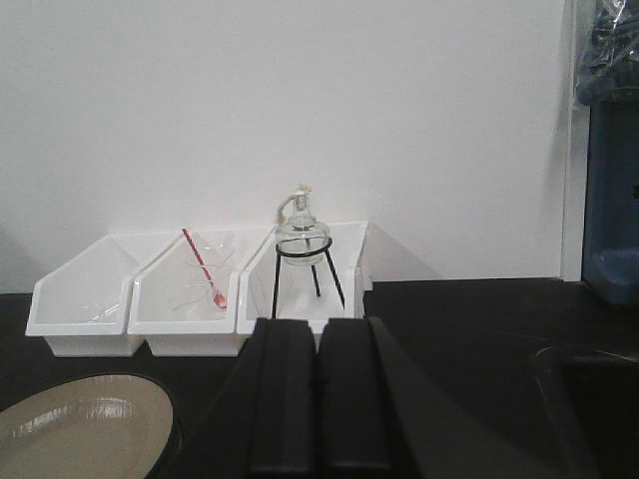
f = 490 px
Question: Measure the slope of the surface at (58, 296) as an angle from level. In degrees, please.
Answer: approximately 85 deg

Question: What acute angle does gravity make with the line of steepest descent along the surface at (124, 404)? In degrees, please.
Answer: approximately 59 deg

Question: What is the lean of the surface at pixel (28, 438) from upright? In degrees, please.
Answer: approximately 61 deg

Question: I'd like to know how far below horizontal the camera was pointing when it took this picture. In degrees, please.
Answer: approximately 23 deg

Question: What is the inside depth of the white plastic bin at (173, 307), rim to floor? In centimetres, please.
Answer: approximately 9.5 cm

